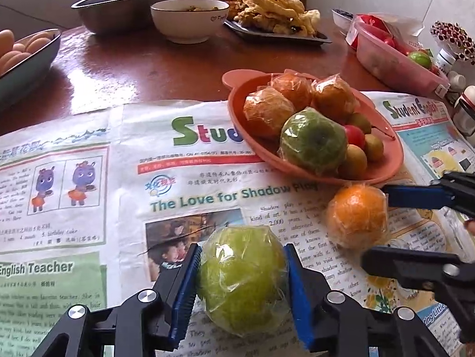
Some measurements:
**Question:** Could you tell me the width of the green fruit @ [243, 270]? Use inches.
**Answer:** ~1.4 in

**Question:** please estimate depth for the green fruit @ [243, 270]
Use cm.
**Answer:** ~8.9 cm

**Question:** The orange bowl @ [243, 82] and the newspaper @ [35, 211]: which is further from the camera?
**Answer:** the orange bowl

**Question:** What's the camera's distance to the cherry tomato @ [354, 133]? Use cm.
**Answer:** ~17.2 cm

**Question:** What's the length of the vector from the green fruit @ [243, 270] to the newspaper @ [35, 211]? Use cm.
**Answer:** ~14.7 cm

